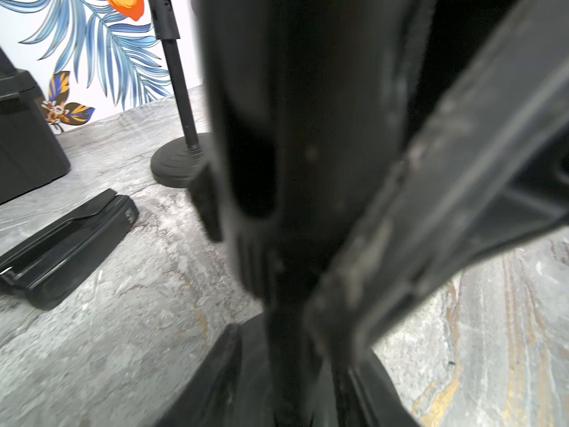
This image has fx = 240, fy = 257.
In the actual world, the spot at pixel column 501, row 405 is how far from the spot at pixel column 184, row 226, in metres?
around 0.251 m
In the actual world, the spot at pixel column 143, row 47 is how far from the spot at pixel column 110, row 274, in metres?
around 0.530 m
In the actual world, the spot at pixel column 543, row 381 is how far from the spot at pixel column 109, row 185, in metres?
around 0.410 m
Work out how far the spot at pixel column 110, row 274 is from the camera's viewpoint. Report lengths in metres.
around 0.199 m
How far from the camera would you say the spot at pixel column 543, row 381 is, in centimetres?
around 13.5 cm
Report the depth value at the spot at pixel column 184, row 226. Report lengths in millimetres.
around 235 mm
